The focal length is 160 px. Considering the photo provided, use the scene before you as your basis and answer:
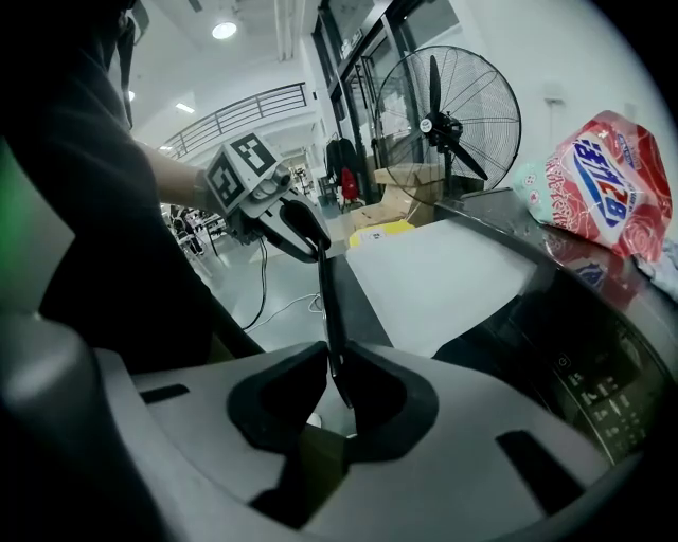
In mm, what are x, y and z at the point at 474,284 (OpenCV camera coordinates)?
(159, 22, 154)

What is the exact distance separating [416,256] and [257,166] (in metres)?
0.242

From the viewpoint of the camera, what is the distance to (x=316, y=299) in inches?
53.16

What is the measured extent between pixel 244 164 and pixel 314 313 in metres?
1.193

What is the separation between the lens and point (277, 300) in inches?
58.85

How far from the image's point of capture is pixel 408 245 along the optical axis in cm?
24.4

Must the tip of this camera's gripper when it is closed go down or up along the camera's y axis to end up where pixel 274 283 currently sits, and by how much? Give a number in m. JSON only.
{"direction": "down", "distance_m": 0.147}

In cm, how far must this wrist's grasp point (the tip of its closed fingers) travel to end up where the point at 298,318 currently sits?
124.0

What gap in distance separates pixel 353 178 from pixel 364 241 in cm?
250.2

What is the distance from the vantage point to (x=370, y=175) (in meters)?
2.673

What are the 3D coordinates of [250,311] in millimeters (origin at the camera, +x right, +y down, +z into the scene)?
(-889, 468, 1465)

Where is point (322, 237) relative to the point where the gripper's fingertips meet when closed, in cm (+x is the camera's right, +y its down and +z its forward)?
(-1.8, -9.8, 14.5)

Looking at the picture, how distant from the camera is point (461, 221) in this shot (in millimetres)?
224

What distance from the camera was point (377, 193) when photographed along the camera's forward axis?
2757mm

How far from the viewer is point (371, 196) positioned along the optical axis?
295.1 cm

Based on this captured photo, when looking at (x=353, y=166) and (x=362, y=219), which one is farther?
(x=353, y=166)

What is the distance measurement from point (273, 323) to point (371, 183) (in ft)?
9.205

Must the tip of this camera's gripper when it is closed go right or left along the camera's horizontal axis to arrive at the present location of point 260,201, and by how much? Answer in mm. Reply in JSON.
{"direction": "left", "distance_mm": 95}

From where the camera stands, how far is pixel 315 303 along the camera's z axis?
1319 millimetres

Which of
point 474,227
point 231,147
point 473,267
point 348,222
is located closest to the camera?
point 231,147

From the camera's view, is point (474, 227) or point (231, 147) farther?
point (474, 227)

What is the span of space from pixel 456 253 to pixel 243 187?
284 millimetres

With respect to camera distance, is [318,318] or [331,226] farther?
[331,226]

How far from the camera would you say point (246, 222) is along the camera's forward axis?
0.630 feet

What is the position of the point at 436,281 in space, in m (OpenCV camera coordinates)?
(0.121, 0.019, 0.177)

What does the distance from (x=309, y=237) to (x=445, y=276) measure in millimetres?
213

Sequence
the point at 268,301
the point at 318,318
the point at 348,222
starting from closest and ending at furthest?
the point at 318,318, the point at 268,301, the point at 348,222
